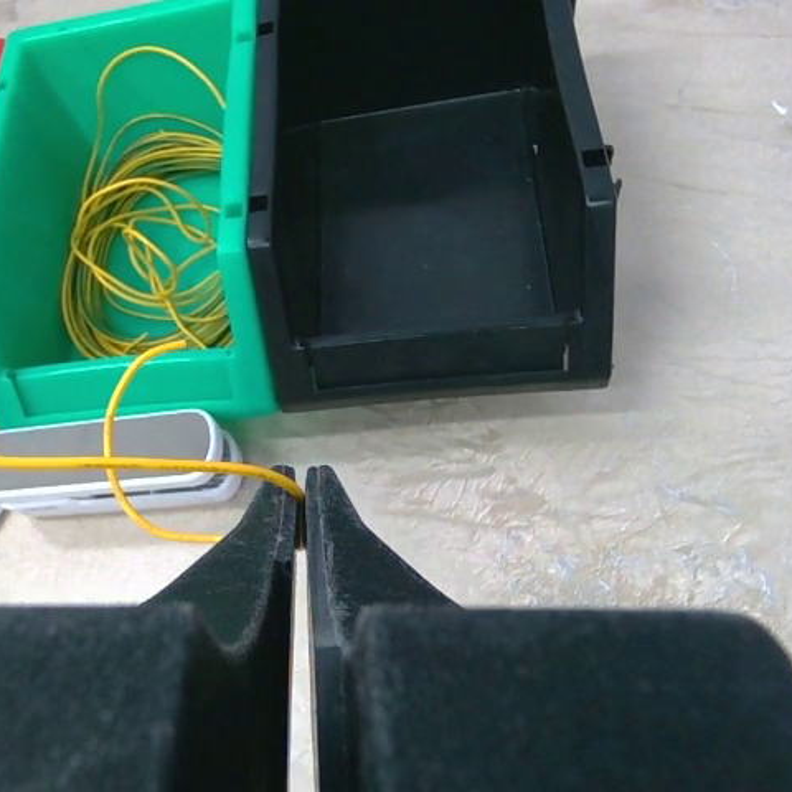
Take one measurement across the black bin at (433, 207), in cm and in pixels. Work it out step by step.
Physical size ≈ 12.1 cm
Opposite edges: (249, 205), (614, 205)
Size in pixels = 614 − 249 = 365 px
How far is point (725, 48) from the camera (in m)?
0.33
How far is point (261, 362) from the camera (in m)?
0.27
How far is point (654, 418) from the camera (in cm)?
27.0
